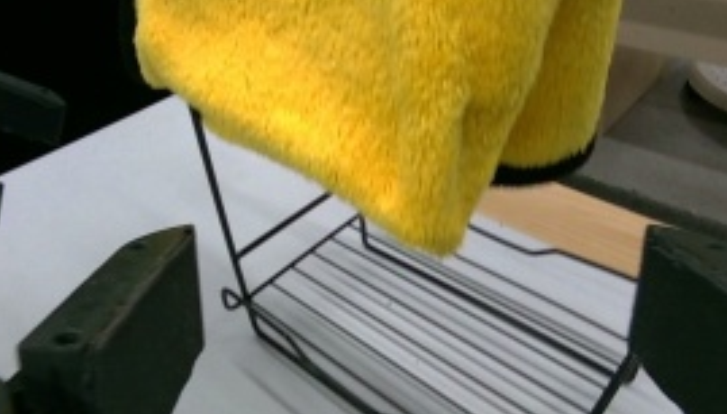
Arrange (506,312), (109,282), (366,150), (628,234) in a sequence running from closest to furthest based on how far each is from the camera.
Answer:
(109,282)
(366,150)
(506,312)
(628,234)

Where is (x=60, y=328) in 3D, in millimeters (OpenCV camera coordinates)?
(-36, 14, 69)

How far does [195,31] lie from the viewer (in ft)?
0.560

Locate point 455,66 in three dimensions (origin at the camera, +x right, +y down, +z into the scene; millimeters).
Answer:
(19, -28, 119)

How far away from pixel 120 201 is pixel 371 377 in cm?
28.6

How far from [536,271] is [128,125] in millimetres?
436

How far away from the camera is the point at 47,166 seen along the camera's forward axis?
1.818ft

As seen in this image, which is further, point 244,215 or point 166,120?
point 166,120

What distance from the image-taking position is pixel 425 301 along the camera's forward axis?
0.383 meters

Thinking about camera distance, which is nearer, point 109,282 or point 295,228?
point 109,282

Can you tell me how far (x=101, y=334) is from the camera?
0.220 ft

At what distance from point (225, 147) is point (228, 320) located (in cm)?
22.4

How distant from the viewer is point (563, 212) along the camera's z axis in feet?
1.542

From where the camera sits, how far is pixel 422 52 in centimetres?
12.0

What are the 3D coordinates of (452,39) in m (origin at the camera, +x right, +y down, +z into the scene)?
(0.018, -0.034, 0.118)

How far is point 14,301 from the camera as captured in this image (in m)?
0.412

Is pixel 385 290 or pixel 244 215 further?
pixel 244 215

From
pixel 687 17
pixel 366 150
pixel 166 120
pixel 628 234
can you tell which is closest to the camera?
pixel 366 150

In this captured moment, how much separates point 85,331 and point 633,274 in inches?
16.03

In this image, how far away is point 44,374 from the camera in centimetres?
6.5

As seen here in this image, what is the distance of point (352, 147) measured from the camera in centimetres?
13.9

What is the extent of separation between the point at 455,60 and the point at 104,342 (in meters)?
0.084

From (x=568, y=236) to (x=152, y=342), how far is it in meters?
0.412
